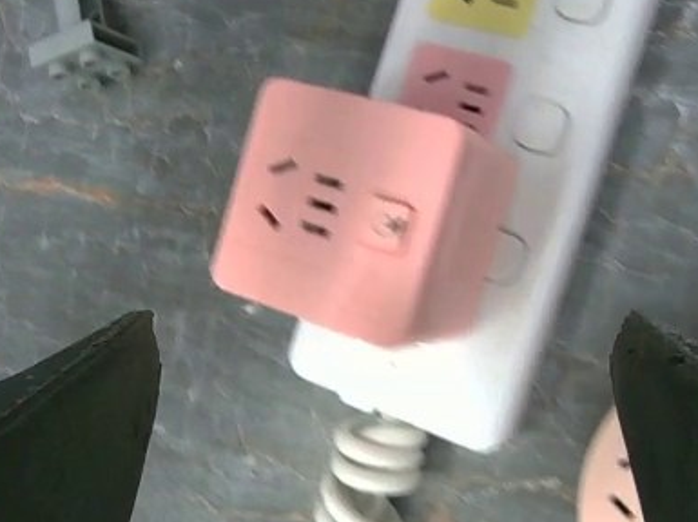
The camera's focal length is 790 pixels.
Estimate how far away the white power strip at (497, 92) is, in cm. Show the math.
Physical size ≈ 8.0 cm
Edges: (383, 55), (616, 131)
Apparent size = √((616 - 383)² + (131 - 55)²) = 245 px
Distance = focal length · physical size / apparent size = 790 · 8.0 / 245 = 25.8 cm
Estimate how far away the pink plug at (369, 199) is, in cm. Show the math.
Physical size ≈ 5.8 cm
Edges: (333, 328), (397, 105)
Apparent size = √((397 - 333)² + (328 - 105)²) = 232 px
Distance = focal length · physical size / apparent size = 790 · 5.8 / 232 = 19.8 cm
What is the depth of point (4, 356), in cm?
35.1
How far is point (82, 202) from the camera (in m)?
0.340
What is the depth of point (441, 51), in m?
0.255
